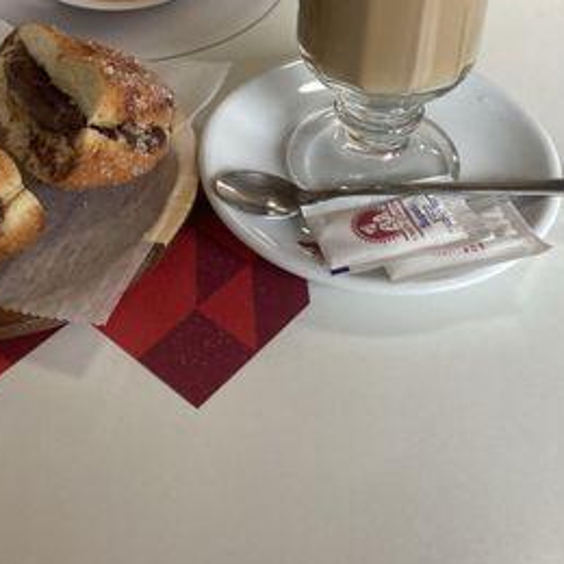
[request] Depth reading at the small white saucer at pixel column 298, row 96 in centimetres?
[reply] 57.5 cm
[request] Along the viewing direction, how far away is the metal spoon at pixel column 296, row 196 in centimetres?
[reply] 51.2 cm
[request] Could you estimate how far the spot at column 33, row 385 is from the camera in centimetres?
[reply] 46.2 cm
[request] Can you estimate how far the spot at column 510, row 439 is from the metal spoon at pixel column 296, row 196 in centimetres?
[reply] 11.9 cm
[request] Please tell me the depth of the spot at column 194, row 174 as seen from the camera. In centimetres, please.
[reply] 51.7 cm
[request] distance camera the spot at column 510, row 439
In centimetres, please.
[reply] 45.4 cm
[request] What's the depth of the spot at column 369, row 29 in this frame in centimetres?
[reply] 52.2 cm
